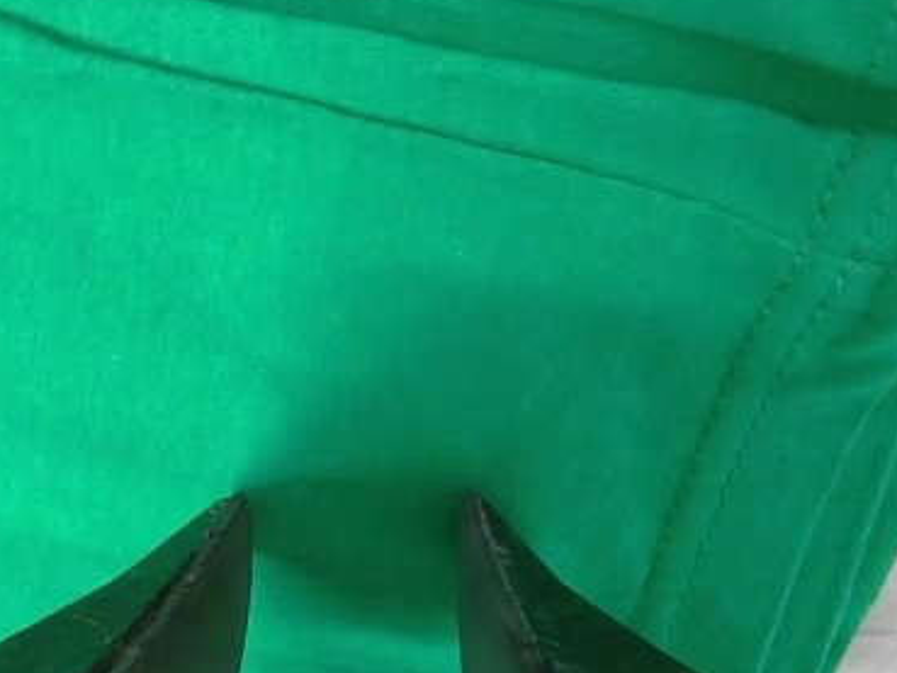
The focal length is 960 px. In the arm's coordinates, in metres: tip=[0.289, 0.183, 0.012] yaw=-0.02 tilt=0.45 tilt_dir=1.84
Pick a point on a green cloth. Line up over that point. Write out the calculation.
Green cloth: at (195, 193)
Going straight down, the gripper lands at: (349, 524)
Gap right in the image ≈ -0.021 m
Gap up in the image ≈ 0.052 m
Image right, in the arm's axes = (cos(yaw), sin(yaw)) = (cos(-0.02), sin(-0.02)) = (1.000, -0.020)
Image up, in the arm's axes = (-sin(yaw), cos(yaw)) = (0.020, 1.000)
Move = gap right × image right + gap up × image up = -0.021 × (1.000, -0.020) + 0.052 × (0.020, 1.000) = (-0.020, 0.052) m
New position = tip + move = (0.289, 0.183) + (-0.020, 0.052) = (0.269, 0.235) m
Length of the move = √((-0.020)² + 0.052²) = 0.056 m
Lined up before moving (within 0.02 m)? 0.056 ≥ 0.02, so no
